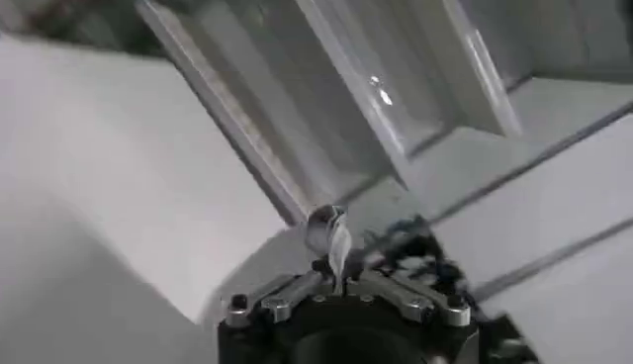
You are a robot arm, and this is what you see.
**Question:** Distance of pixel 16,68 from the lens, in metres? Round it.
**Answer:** 0.29 metres

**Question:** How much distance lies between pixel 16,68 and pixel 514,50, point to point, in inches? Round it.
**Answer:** 61 inches

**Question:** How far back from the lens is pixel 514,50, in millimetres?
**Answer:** 1318 millimetres

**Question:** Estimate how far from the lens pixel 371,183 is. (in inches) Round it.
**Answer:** 55 inches

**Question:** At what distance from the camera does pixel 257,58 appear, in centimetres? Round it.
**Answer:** 123 centimetres

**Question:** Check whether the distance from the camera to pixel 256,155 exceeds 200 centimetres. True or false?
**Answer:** false

